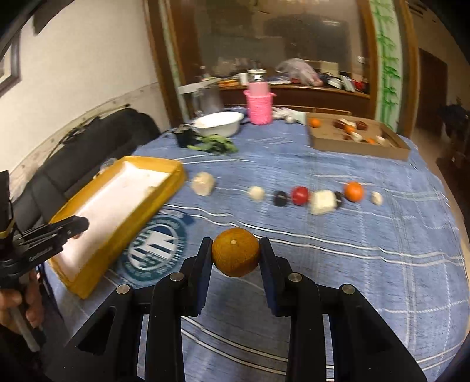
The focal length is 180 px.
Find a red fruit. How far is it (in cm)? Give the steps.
Position in the image: (300, 194)
Opposite edges: (290, 193), (310, 198)
Span in the image = √((310 − 290)² + (198 − 193)²) = 21 px
Physical span ≈ 3.0 cm
Distance from the camera = focal length × physical span / span in the image = 180 × 3.0 / 21 = 25.7 cm
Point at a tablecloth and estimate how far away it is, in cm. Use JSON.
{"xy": [352, 250], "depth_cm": 19.0}
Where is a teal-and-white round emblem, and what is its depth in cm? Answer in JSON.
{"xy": [156, 247], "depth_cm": 24.3}
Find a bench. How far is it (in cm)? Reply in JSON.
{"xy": [367, 250], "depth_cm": 18.3}
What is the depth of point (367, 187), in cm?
26.6
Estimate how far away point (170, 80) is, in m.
1.220
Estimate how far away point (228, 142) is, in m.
0.426
